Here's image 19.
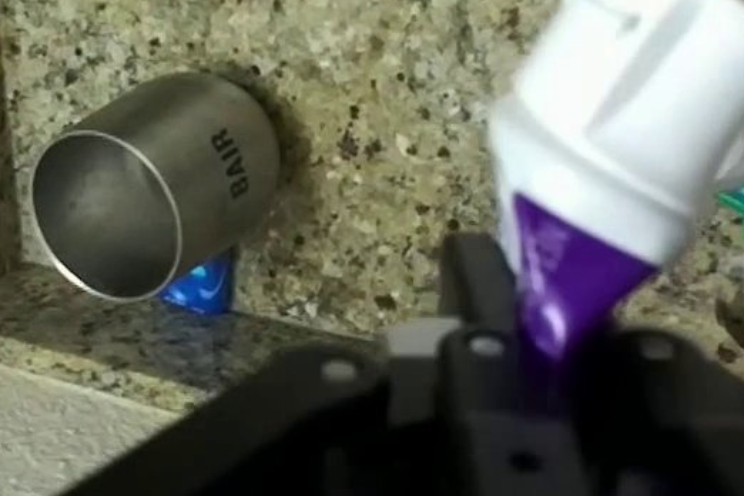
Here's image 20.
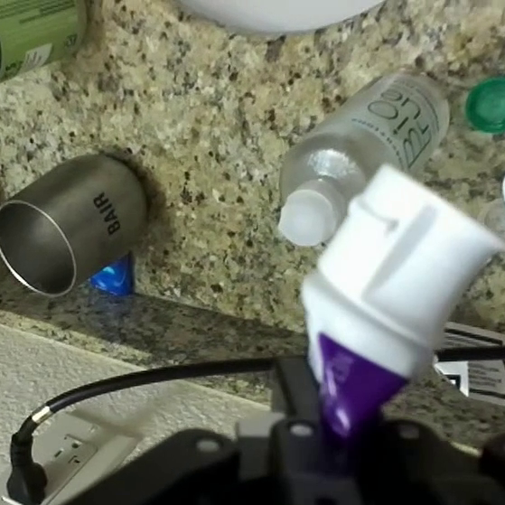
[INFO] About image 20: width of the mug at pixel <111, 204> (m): 0.081
